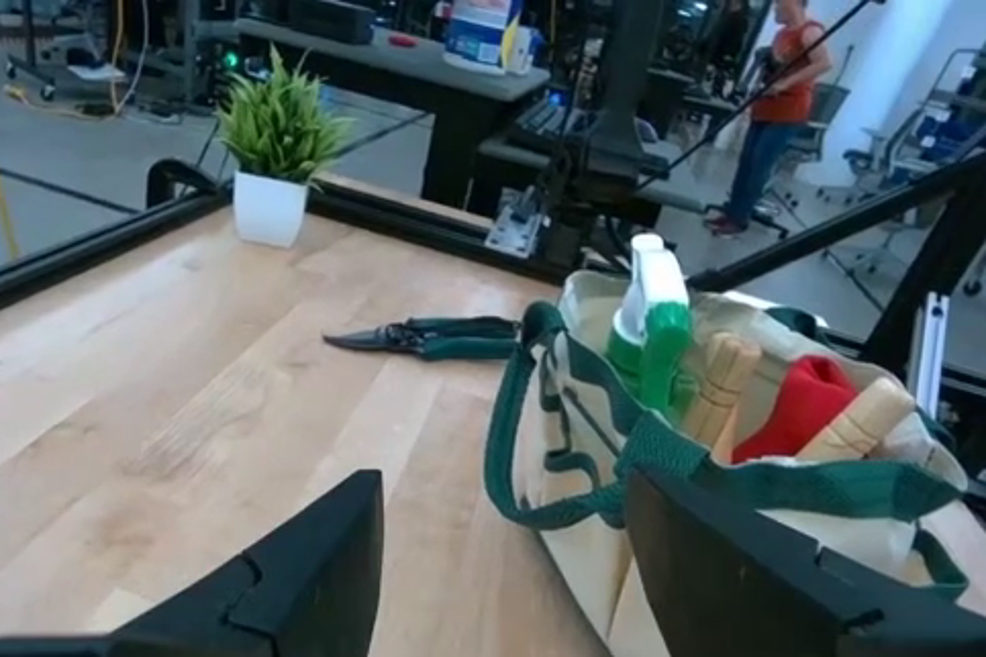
Distance from the claw tips to the red glove at (817, 390) is estimated at 24.4 cm.
With the gripper as reference, the wooden handle at (880, 407) sits to the right.
The forward distance from the fingertips along the gripper's axis to the wooden handle at (880, 407) is 12.9 cm.
